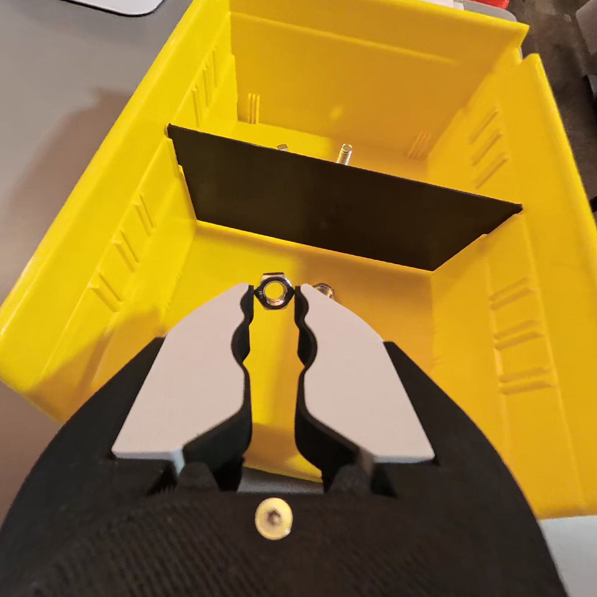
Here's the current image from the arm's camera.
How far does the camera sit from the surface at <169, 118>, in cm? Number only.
16.5
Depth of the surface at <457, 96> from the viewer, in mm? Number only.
263
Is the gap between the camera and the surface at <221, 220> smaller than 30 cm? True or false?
True.
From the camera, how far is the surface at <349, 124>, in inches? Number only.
11.3
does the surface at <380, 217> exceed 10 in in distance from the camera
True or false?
False.
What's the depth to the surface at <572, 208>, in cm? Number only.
15.4
